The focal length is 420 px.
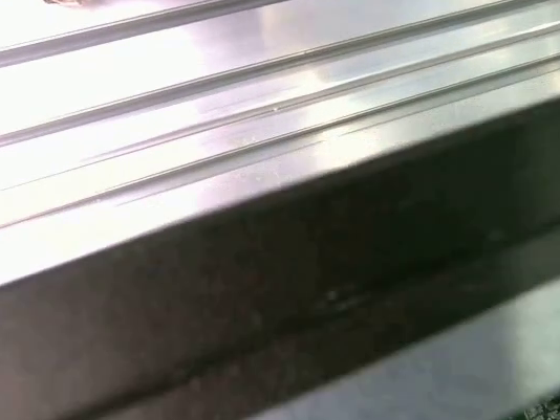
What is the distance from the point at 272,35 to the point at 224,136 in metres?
0.060

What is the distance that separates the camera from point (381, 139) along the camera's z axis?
212mm

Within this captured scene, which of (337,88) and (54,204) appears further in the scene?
(337,88)

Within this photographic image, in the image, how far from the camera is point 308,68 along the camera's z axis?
0.705 ft

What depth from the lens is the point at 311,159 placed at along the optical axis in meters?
0.206

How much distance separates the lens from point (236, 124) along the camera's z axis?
0.206 meters

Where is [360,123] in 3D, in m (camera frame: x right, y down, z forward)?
(0.041, -0.044, 0.213)

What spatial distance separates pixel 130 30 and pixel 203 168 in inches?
3.06

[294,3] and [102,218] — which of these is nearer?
[102,218]

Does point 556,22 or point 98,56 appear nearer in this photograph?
point 98,56

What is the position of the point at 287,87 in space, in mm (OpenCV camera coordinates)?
(4, -61, 211)

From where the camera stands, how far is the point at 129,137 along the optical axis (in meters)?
0.197

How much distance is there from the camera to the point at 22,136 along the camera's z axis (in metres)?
0.191

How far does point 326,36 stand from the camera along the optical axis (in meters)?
0.220

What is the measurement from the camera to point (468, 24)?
23.2 centimetres

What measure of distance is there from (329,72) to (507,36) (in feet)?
0.355

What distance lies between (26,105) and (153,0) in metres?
0.080

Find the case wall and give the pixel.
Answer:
(309, 275)
